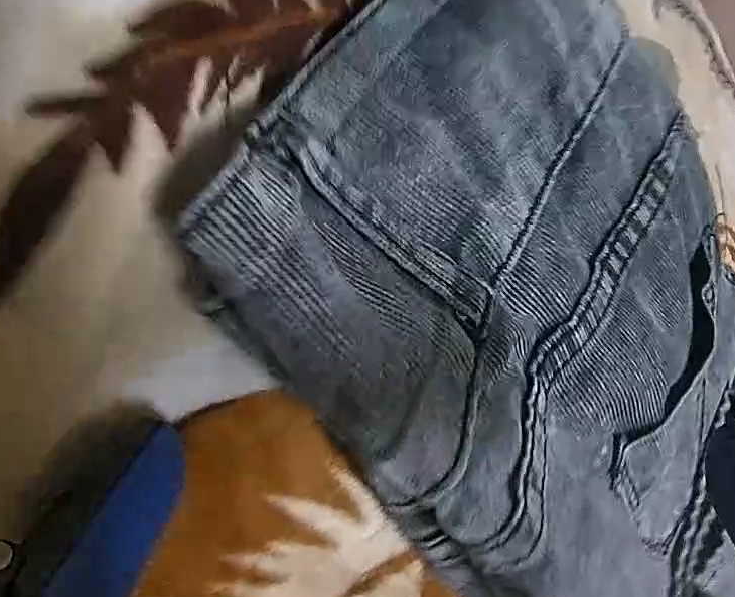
In the real scene, the spot at column 343, row 253 and the spot at column 478, row 145 are separated by 4.8 cm, point to point.
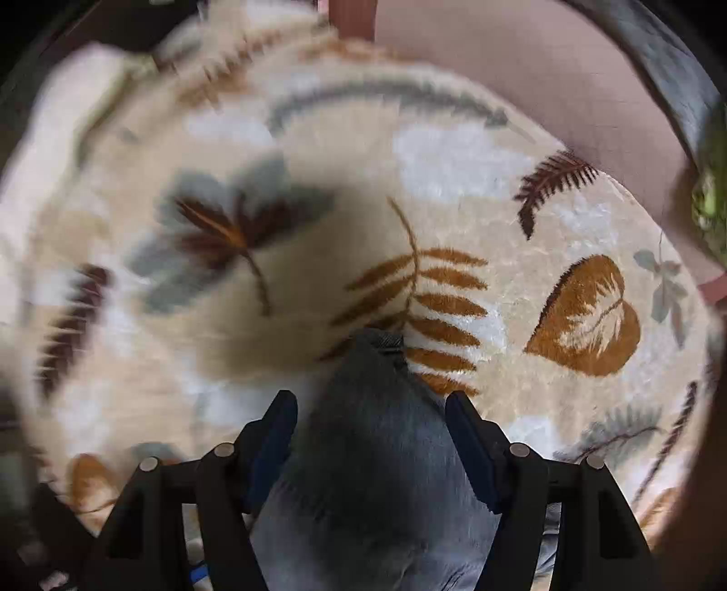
In the real scene, the spot at column 527, row 107 and the spot at column 420, row 413 are separated by 35.0 cm, point to point.
